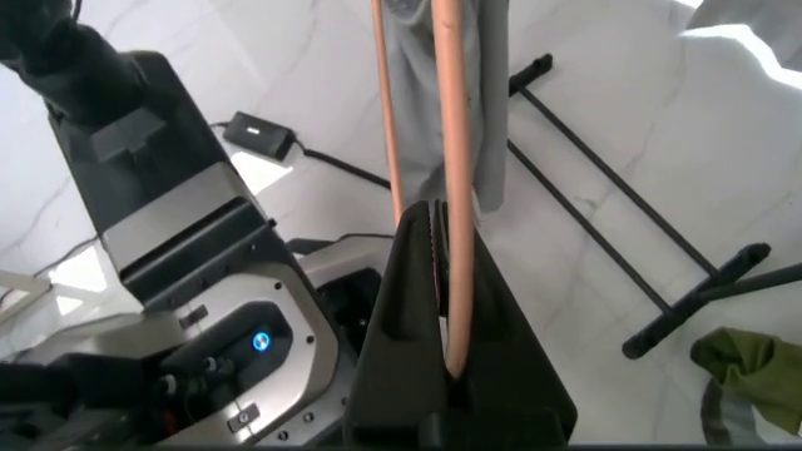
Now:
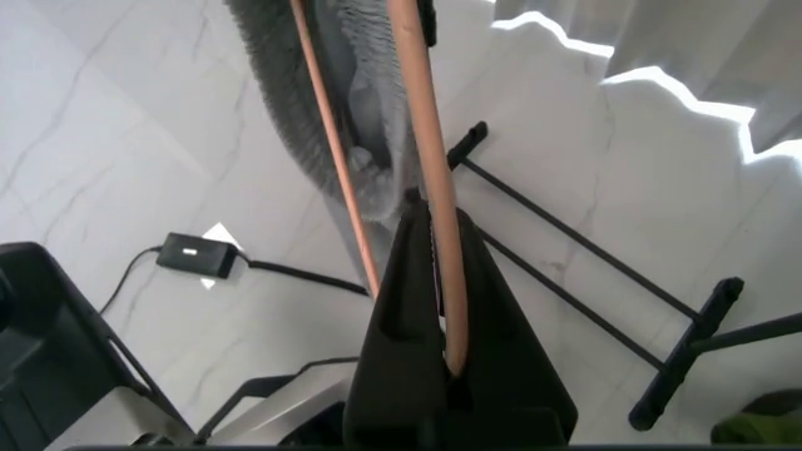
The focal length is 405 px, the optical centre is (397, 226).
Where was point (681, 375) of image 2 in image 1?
[683, 318]
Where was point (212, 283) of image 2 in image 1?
[269, 163]
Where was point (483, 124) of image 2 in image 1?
[549, 57]
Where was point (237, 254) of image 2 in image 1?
[294, 141]
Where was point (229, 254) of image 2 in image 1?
[288, 140]
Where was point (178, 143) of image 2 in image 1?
[254, 31]
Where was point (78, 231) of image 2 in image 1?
hidden
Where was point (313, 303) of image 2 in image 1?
[356, 196]
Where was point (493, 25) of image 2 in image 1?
out of view
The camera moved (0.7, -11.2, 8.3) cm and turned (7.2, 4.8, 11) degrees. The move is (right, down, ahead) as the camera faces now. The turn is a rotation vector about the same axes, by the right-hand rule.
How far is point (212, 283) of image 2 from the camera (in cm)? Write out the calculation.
In image 1: (269, 163)
Lens distortion: small
With the camera's turn undone = (269, 163) rotated by (-7.2, -4.8, -11) degrees = (227, 242)
Parallax in y = 242 - 283 = -41 px
Pixels from centre = 242 - 226 = 16 px
Depth = (focal length * move down - pixels from centre * move ahead) / parallax = (405 * (-11.2) - 16 * 8.3) / (-41) = (-4536 - 132.8) / (-41) = -4668.8 / (-41) = 113.9 cm
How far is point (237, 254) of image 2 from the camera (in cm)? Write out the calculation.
In image 1: (294, 141)
Lens distortion: small
With the camera's turn undone = (294, 141) rotated by (-7.2, -4.8, -11) degrees = (249, 216)
Parallax in y = 216 - 254 = -38 px
Pixels from centre = 216 - 226 = -10 px
Depth = (focal length * move down - pixels from centre * move ahead) / parallax = (405 * (-11.2) - (-10) * 8.3) / (-38) = (-4536 - (-83)) / (-38) = -4453 / (-38) = 117.2 cm
